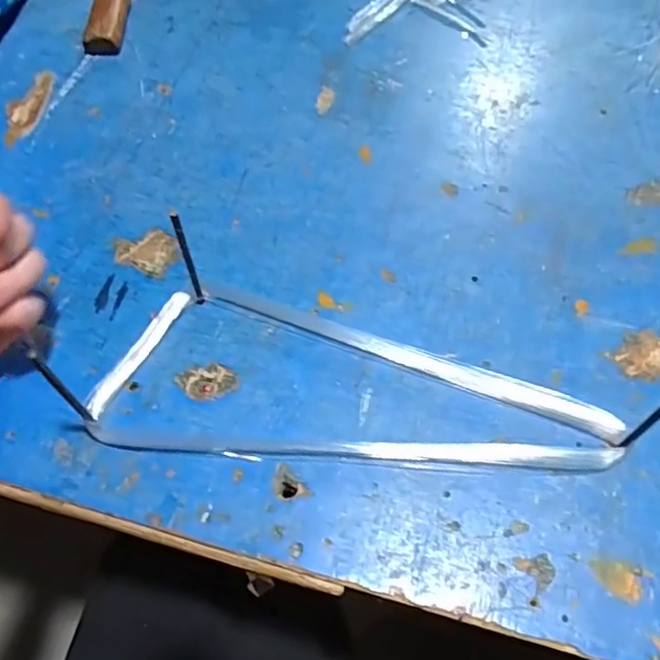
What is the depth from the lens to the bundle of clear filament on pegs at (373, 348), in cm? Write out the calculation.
Opposite edges: (85, 404), (629, 433)
Physical span across the line of sight ≈ 28.9 cm
Span in the image = √((629 - 85)² + (433 - 404)²) = 545 px
Focal length ≈ 600 px
Depth = focal length × physical span / span in the image = 600 × 28.9 / 545 = 31.8 cm
